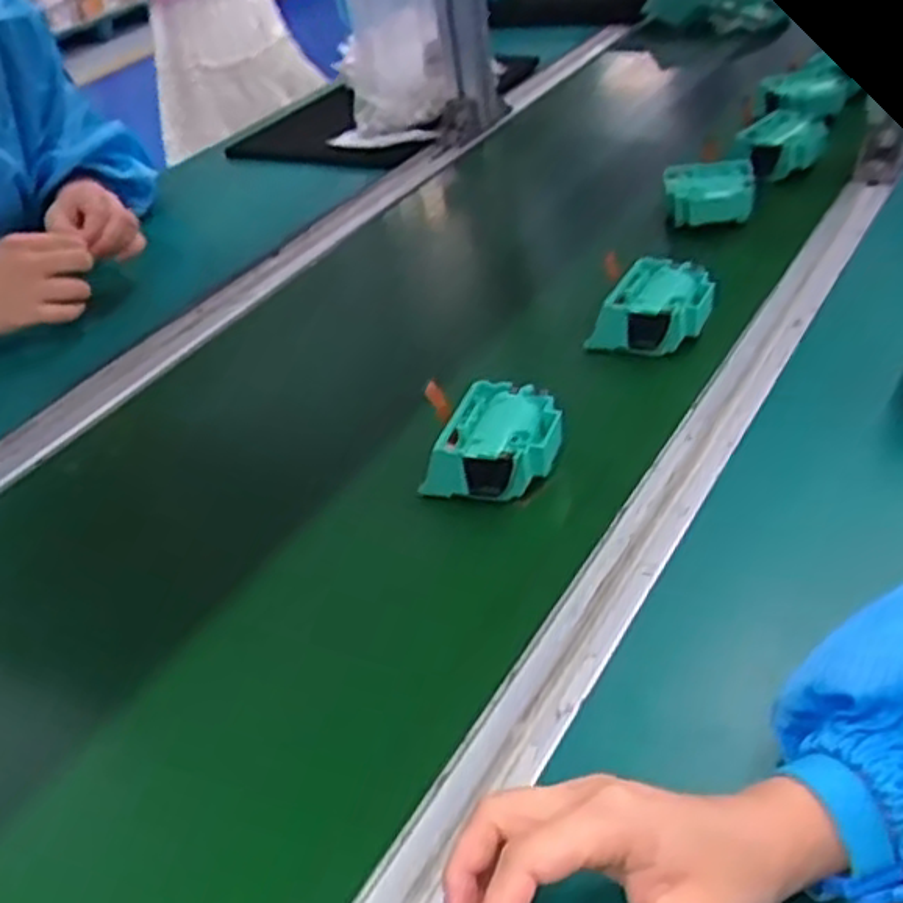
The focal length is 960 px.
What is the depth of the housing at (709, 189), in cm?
82.9
